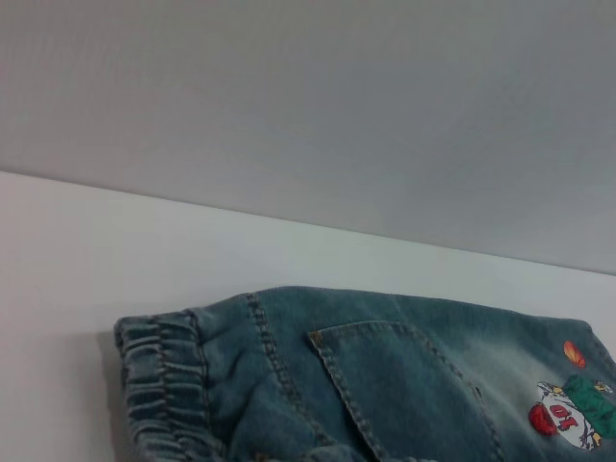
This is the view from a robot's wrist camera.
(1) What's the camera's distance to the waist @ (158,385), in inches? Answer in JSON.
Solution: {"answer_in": 11.0}
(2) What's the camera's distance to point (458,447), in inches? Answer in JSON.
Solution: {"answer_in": 14.1}
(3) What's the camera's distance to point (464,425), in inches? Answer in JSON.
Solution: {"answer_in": 14.8}
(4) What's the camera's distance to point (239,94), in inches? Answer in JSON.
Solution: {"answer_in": 14.2}
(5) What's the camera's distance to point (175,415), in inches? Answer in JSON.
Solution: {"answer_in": 10.8}
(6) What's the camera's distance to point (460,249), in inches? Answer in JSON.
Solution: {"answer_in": 23.0}
